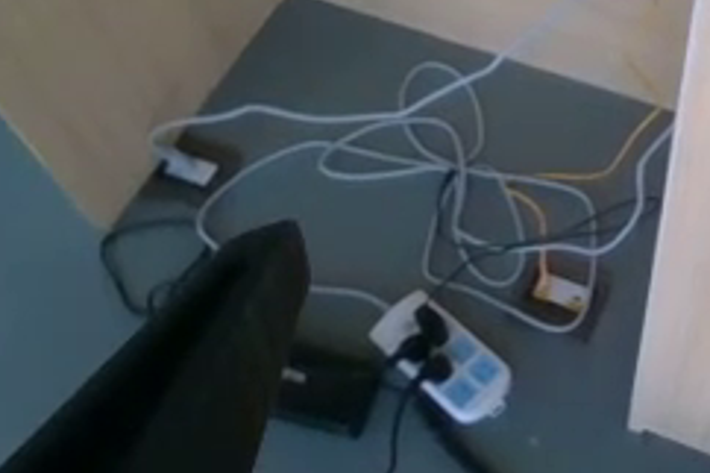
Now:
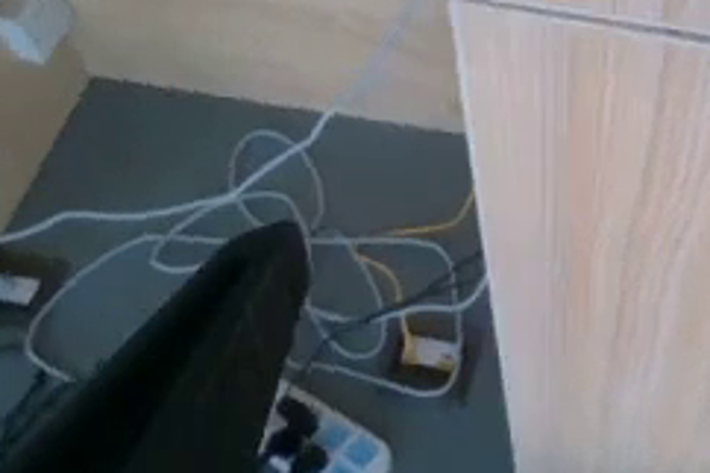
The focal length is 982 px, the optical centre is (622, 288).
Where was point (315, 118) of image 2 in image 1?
[487, 59]
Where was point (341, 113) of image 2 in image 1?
[511, 57]
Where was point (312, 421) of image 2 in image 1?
[443, 333]
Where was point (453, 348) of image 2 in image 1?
[584, 290]
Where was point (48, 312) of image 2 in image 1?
[220, 196]
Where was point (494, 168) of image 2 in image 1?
[704, 77]
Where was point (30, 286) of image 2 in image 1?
[208, 169]
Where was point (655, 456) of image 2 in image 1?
out of view
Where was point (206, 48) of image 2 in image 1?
out of view
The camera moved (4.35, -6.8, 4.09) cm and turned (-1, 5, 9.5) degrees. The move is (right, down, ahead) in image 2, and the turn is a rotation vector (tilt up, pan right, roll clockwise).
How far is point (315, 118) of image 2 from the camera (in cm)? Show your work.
Match in image 1: (487, 59)
Lens distortion: small
Corrected for the turn = (487, 59) rotated by (1, -5, -9.5) degrees = (360, 70)
Parallax in y = 70 - 118 = -48 px
Pixels from centre = 70 - 288 = -218 px
Depth = (focal length * move down - pixels from centre * move ahead) / parallax = (982 * (-6.8) - (-218) * 4.09) / (-48) = (-6677.6 - (-891.62)) / (-48) = -5785.98 / (-48) = 120.5 cm
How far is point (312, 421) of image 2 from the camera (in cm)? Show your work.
Match in image 1: (443, 333)
Lens distortion: small
Corrected for the turn = (443, 333) rotated by (1, -5, -9.5) degrees = (362, 353)
Parallax in y = 353 - 421 = -68 px
Pixels from centre = 353 - 288 = 65 px
Depth = (focal length * move down - pixels from centre * move ahead) / parallax = (982 * (-6.8) - 65 * 4.09) / (-68) = (-6677.6 - 265.85) / (-68) = -6943.45 / (-68) = 102.1 cm
